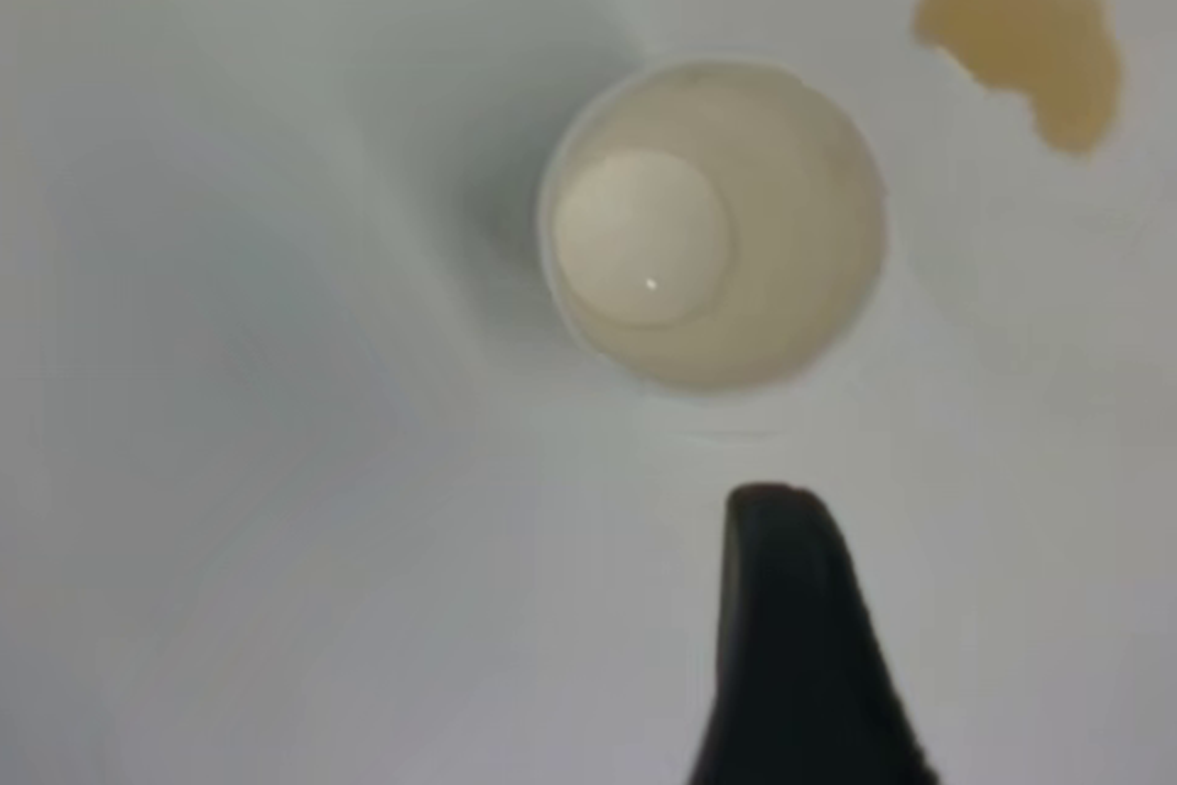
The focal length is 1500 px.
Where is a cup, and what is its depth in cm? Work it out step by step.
Pixel: (714, 224)
Edge pixels: (538, 225), (883, 225)
Apparent span = 883 - 538 = 345 px
Real span ~ 11.5 cm
Depth = focal length * real span / apparent span = 1500 * 11.5 / 345 = 50.0 cm
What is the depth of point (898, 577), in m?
0.50
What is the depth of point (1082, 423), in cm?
50.5
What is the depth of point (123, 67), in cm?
48.5
